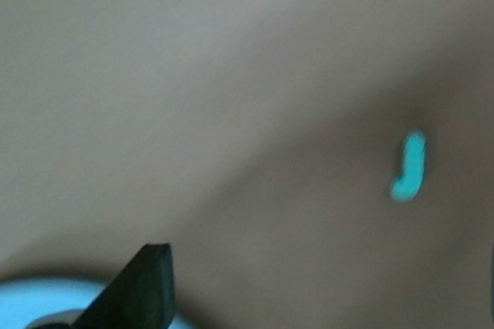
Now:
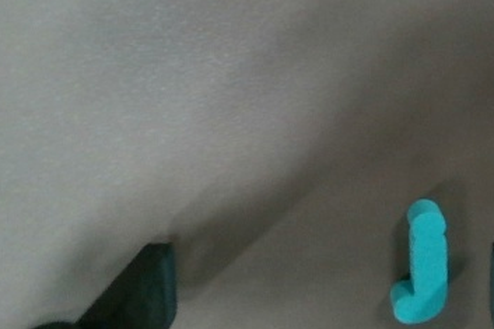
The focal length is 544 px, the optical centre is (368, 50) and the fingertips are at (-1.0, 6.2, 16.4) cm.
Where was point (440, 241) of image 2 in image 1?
[420, 155]
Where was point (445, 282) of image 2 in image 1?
[421, 179]
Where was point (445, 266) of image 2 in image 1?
[422, 169]
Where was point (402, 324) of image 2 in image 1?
[394, 201]
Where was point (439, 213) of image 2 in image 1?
[421, 140]
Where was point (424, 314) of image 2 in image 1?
[408, 196]
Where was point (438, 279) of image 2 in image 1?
[418, 177]
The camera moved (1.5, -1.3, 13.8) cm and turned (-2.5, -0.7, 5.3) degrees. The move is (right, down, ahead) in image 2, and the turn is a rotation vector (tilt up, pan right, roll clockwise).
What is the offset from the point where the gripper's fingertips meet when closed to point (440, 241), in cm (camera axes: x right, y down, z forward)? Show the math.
In image 1: (420, 155)
Lens distortion: small
Corrected for the turn = (420, 155) rotated by (2.5, 0.7, -5.3) degrees = (435, 125)
Shift in y = 125 - 241 = -116 px
Pixels from centre = 125 - 50 = 75 px
Depth = (focal length × move down - pixels from centre × move ahead) / shift = (544 × (-1.3) - 75 × 13.8) / (-116) = (-707.2 - 1035) / (-116) = -1742.2 / (-116) = 15.0 cm
Right of the camera = (x - centre x) × depth / focal length = (440 - 368) × 15.0 / 544 = 2.0 cm
Down from the camera = (y - centre y) × depth / focal length = (241 - 50) × 15.0 / 544 = 5.3 cm
From the fingertips = (right, down, depth) - fingertips = (2.0, 5.3, 15.0) - (-1.0, 6.2, 16.4) = (3.0, -0.9, -1.4) cm
Would the fingertips close on that exact spot? maybe
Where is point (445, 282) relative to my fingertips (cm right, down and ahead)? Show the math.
In image 1: (421, 179)
Lens distortion: small
Corrected for the turn = (421, 179) rotated by (2.5, 0.7, -5.3) degrees = (438, 149)
Shift in y = 149 - 282 = -133 px
Pixels from centre = 149 - 50 = 99 px
Depth = (focal length × move down - pixels from centre × move ahead) / shift = (544 × (-1.3) - 99 × 13.8) / (-133) = (-707.2 - 1366.2) / (-133) = -2073.4 / (-133) = 15.6 cm
Right of the camera = (x - centre x) × depth / focal length = (445 - 368) × 15.6 / 544 = 2.2 cm
Down from the camera = (y - centre y) × depth / focal length = (282 - 50) × 15.6 / 544 = 6.7 cm
From the fingertips = (right, down, depth) - fingertips = (2.2, 6.7, 15.6) - (-1.0, 6.2, 16.4) = (3.2, 0.5, -0.8) cm
Would the fingertips close on that exact spot? maybe
